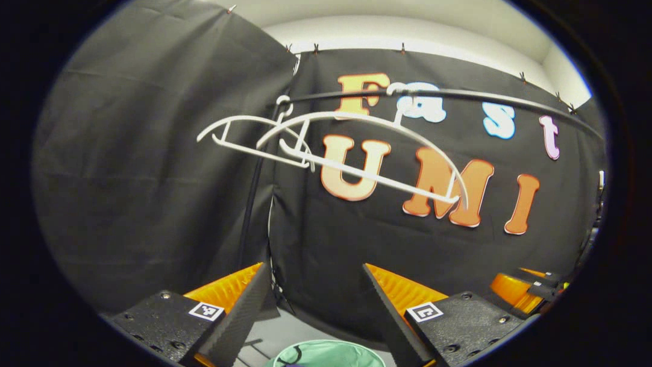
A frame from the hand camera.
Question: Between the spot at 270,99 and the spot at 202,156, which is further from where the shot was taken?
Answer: The spot at 270,99.

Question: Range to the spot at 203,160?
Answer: 0.67 m.

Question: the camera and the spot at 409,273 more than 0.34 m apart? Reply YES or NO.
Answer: YES.

